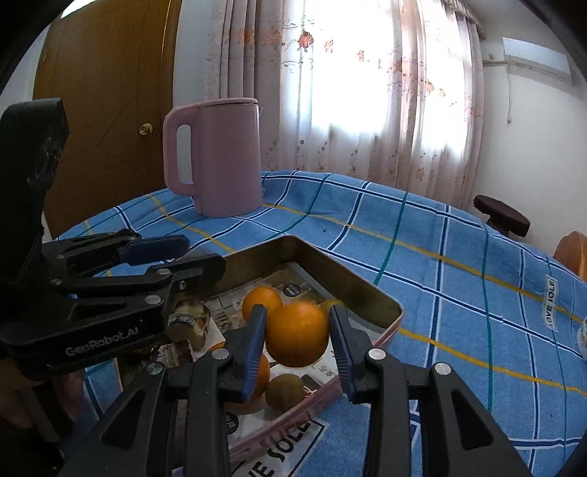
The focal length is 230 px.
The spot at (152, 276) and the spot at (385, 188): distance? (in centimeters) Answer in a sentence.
The Euclidean distance from the spot at (152, 276) to the spot at (385, 188) measures 38.2 cm.
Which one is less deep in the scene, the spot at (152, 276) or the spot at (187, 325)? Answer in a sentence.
Looking at the spot at (152, 276) and the spot at (187, 325), the camera sits closer to the spot at (152, 276).
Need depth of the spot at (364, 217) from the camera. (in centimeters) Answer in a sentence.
From where the picture was taken, the spot at (364, 217) is about 35.6 cm away.
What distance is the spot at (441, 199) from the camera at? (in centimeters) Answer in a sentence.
The spot at (441, 199) lies at roughly 167.4 cm from the camera.
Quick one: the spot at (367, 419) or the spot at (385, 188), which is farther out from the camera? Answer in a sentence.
For the spot at (385, 188) versus the spot at (367, 419), the deeper object is the spot at (385, 188).
